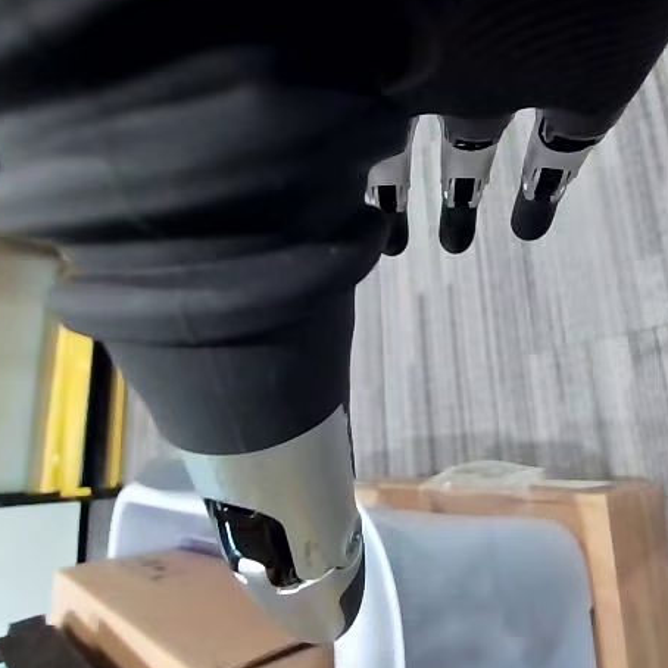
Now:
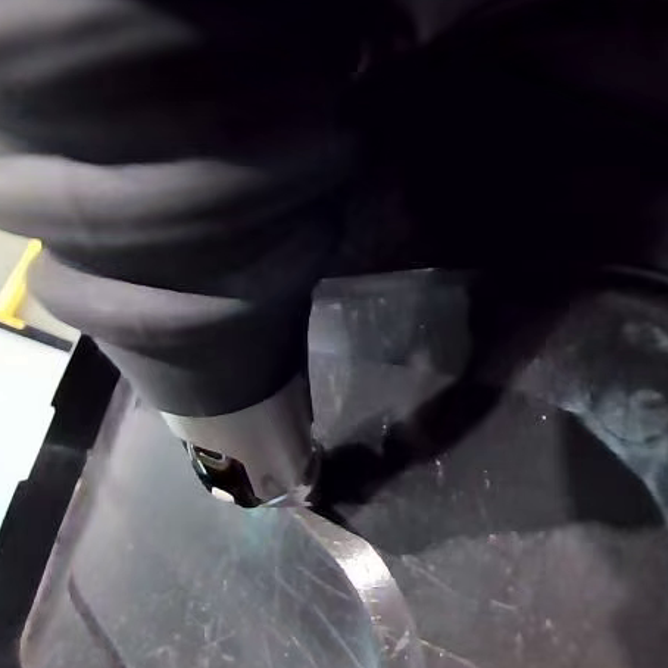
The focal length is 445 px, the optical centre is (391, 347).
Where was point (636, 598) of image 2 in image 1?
out of view
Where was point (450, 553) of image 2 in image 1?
out of view
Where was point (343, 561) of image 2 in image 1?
out of view
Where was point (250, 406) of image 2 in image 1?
on the gripper
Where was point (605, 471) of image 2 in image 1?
out of view
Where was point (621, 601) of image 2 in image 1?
out of view
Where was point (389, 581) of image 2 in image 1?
out of view
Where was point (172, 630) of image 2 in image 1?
out of view
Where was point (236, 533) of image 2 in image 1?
out of view
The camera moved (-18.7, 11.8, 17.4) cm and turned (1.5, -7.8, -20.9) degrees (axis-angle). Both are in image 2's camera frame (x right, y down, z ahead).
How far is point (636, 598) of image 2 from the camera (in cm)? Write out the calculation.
Match in image 1: out of view, so can't triangulate
Depth: about 6.2 cm
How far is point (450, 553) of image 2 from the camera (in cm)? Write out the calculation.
Match in image 1: out of view, so can't triangulate
Depth: about 8.0 cm
